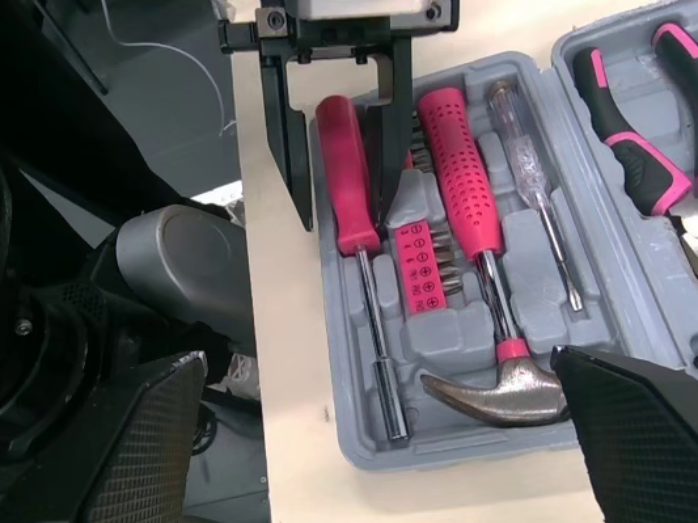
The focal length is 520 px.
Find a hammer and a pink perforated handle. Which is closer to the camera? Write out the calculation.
Hammer: at (527, 396), depth ≈ 19.3 cm
Pink perforated handle: at (341, 138), depth ≈ 24.5 cm
Depths: 19.3 < 24.5
Closer to the camera: hammer
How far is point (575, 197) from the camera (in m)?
0.217
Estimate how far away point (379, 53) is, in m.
0.209
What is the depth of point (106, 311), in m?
0.308
